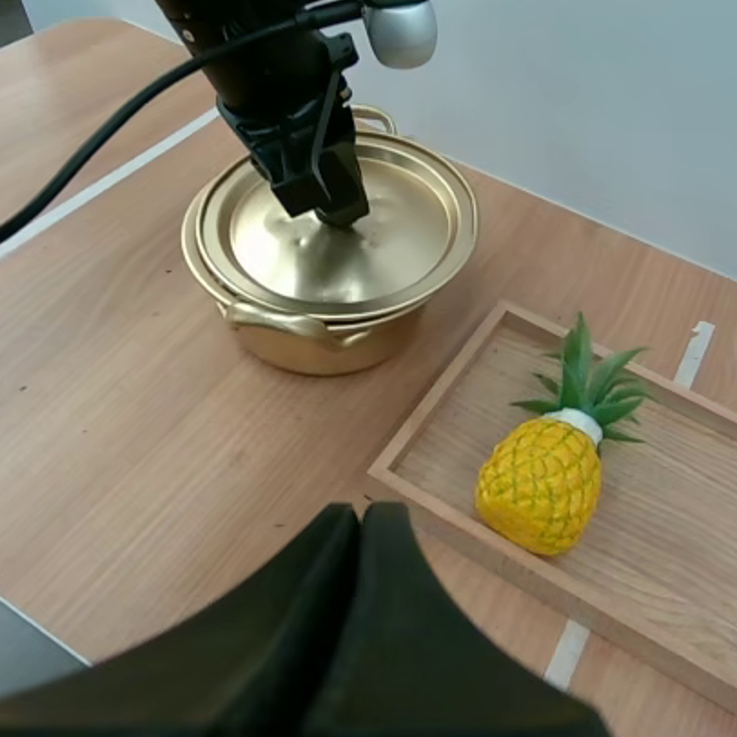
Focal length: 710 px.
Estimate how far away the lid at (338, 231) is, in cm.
43.7
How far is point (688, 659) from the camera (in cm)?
33.0
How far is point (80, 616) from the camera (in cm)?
33.5
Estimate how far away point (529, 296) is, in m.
0.510
